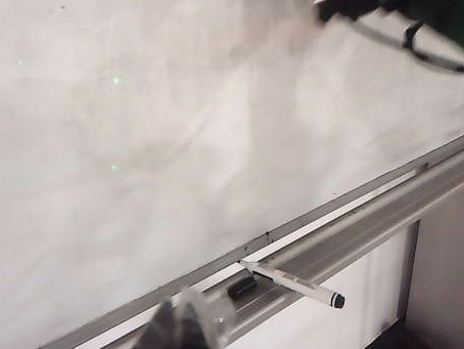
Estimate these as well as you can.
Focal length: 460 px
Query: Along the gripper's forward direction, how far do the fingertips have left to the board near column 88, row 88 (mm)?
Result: The board near column 88, row 88: 277 mm.
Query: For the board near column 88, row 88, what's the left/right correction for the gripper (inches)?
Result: Roughly 3.9 in left.
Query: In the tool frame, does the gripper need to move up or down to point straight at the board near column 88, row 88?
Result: You'd move down.
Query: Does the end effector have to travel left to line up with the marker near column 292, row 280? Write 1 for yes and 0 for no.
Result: 0
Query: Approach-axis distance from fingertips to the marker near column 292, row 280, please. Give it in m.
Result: About 0.303 m along the axis.
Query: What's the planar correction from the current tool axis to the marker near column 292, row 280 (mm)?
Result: It's 87 mm right and 313 mm down.
